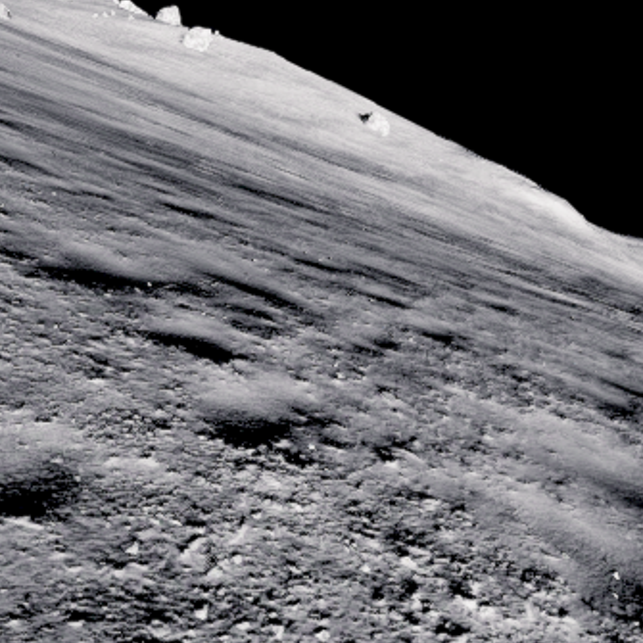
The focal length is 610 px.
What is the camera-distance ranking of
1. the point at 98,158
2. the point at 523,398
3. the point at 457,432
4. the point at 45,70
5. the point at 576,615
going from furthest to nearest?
1. the point at 45,70
2. the point at 98,158
3. the point at 523,398
4. the point at 457,432
5. the point at 576,615

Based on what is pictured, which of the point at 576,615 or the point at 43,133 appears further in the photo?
the point at 43,133

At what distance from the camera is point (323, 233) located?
11622 millimetres

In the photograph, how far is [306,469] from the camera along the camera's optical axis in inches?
135

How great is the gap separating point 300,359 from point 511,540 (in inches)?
79.7

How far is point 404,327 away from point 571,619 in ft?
13.9

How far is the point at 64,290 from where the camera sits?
4.43 metres

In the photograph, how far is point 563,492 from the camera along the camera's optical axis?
4408 millimetres

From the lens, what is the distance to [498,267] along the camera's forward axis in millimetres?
18102

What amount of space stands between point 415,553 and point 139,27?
266ft

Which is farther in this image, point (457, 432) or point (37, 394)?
point (457, 432)

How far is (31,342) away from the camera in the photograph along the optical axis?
11.7 ft

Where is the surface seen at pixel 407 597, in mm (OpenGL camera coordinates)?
(370, -1135, -2769)

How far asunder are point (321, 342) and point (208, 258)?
1.97 metres

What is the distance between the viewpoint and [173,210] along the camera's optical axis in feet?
27.7

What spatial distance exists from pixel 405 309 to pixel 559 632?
5.28m

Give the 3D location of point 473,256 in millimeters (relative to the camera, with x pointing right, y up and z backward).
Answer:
(4674, 2097, -18613)

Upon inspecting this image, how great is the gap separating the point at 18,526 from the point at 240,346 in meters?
2.48

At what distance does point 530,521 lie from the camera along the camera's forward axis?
3.83 meters

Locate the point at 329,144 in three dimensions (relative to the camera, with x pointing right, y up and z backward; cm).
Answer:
(75, 1620, -5388)

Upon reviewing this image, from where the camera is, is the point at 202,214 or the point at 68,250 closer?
the point at 68,250

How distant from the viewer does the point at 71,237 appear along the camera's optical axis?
5.63 metres

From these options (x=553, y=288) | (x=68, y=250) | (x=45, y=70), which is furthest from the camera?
(x=45, y=70)
